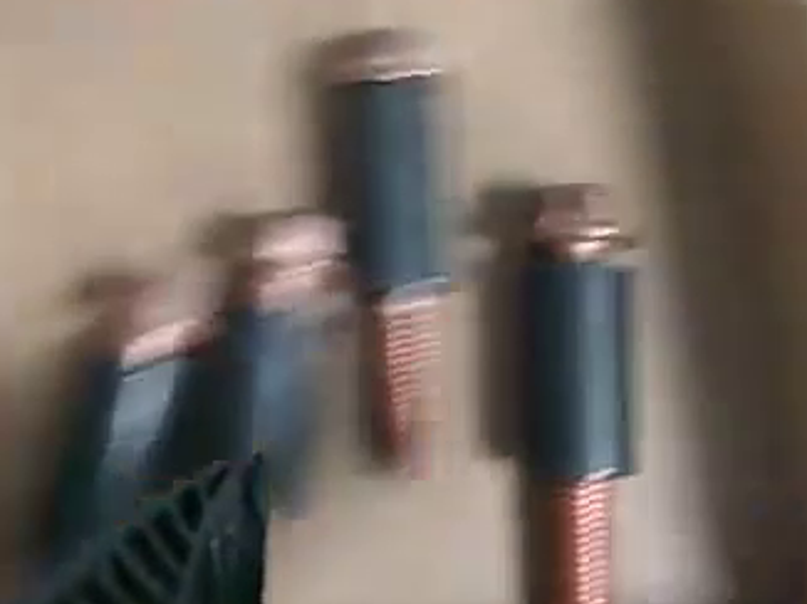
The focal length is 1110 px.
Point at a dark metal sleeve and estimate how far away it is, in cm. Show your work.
Position in the image: (575, 362)
Endpoints: (576, 261), (576, 481)
Apparent size = 481 − 261 = 220 px
Real size ≈ 3.7 cm
Depth = focal length × real size ÷ apparent size = 1110 × 3.7 ÷ 220 = 18.7 cm
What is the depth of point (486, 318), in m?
0.201
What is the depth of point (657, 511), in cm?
19.6
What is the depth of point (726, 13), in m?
0.201
